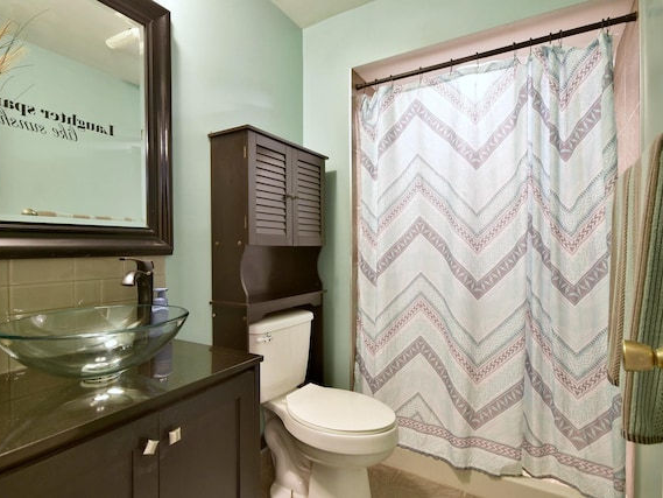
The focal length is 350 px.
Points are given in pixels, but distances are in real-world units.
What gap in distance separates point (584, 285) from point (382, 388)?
3.45 feet

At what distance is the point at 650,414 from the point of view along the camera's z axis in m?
0.76

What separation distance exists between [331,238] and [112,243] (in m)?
1.15

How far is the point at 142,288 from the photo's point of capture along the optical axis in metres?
1.13

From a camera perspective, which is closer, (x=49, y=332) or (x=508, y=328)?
(x=49, y=332)

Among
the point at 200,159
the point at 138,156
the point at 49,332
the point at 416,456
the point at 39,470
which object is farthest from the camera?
the point at 416,456

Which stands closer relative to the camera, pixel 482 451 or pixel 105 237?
pixel 105 237

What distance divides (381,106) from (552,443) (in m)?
1.78

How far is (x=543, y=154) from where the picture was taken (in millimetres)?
1547

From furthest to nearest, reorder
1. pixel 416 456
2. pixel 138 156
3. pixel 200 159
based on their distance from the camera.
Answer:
1. pixel 416 456
2. pixel 200 159
3. pixel 138 156

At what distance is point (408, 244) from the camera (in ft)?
5.95

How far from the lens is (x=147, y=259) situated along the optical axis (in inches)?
49.7

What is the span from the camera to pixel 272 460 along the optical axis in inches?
68.2

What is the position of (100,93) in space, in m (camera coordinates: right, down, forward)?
(-0.75, -0.50, 1.14)

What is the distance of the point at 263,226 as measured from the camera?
1.51 meters

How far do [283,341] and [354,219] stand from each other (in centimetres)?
77

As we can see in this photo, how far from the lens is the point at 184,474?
799 millimetres

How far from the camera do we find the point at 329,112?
2.02 m

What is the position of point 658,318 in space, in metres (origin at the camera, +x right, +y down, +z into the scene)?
(0.67, 0.14, 0.73)

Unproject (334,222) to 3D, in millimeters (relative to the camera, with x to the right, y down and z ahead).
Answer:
(19, -154, 2024)

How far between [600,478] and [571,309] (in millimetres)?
677

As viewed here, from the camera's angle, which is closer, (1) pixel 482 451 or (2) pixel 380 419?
(2) pixel 380 419

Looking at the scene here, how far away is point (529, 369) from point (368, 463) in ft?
2.70
